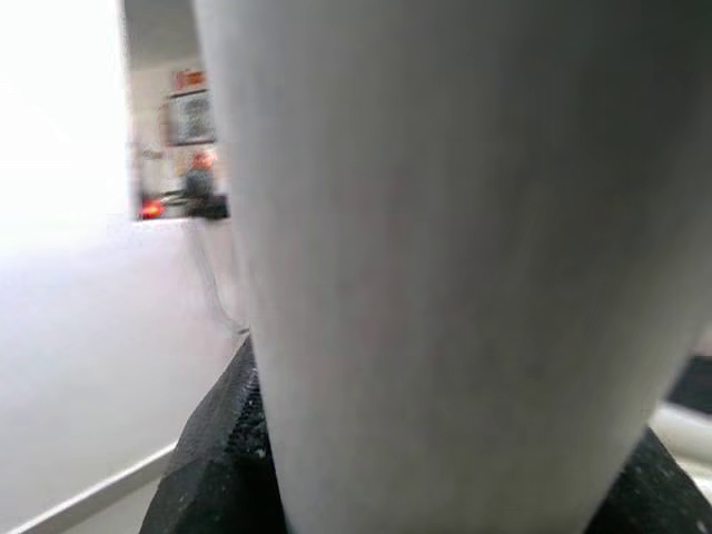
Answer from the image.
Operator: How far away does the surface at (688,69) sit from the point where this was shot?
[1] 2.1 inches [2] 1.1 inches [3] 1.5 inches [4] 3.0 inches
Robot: 3
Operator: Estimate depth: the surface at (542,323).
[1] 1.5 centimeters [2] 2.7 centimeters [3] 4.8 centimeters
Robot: 3
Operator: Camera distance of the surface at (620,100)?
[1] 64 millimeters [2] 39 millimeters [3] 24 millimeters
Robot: 2
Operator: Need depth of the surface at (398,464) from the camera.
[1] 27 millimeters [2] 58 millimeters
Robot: 2
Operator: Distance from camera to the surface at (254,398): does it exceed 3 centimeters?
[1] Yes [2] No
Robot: 1
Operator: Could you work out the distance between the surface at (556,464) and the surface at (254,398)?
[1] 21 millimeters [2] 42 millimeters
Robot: 2
